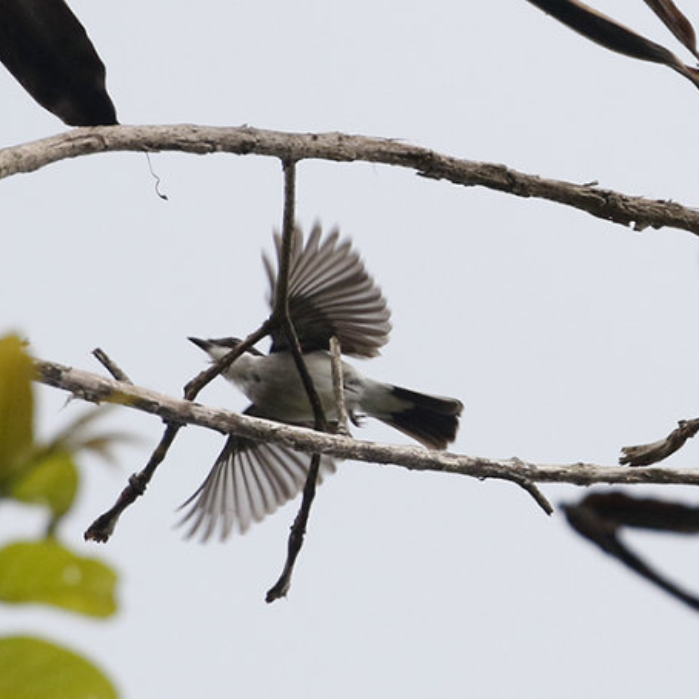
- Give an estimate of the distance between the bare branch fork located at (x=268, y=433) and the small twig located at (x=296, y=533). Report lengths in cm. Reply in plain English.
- Estimated: 12.5 cm.
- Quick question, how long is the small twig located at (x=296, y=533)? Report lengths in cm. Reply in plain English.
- 8.2 cm, roughly.
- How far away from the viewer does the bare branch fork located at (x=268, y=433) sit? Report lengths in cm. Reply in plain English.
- Looks like 90.5 cm.
